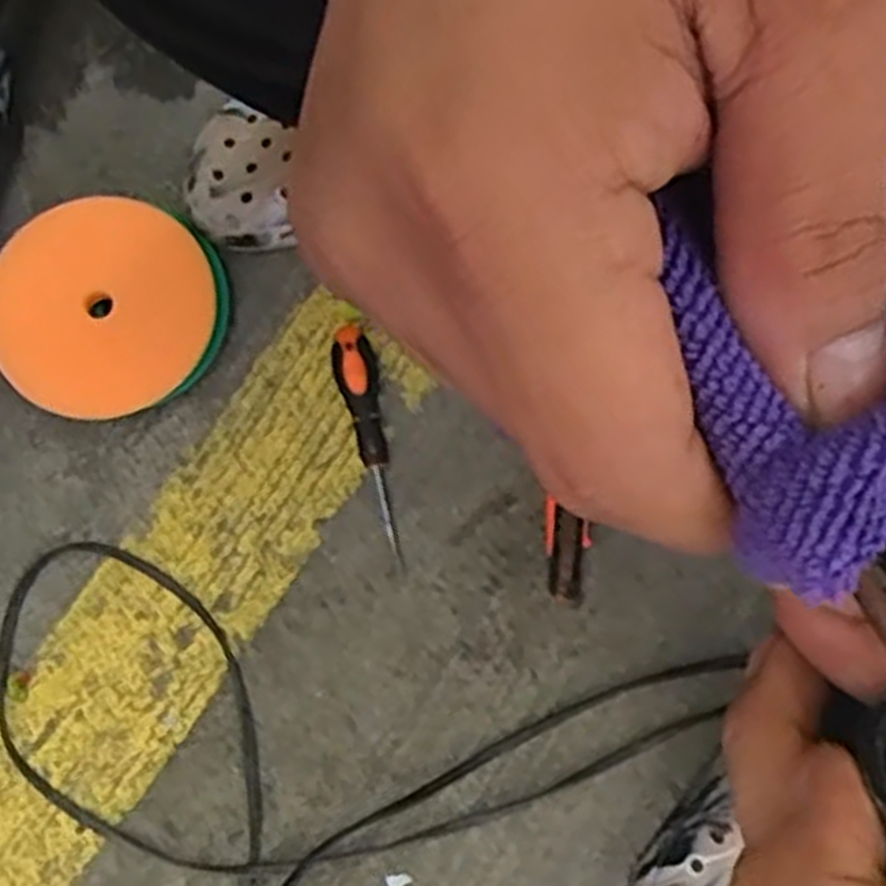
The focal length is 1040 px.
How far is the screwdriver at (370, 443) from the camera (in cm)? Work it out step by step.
Opposite edges: (345, 325), (404, 566)
Real size across the line of sight: about 16.1 cm
Size in the image = sqrt((404 - 345)^2 + (566 - 325)^2) = 248 px
Distance = focal length * real size / size in the image = 1040 * 16.1 / 248 = 67.5 cm
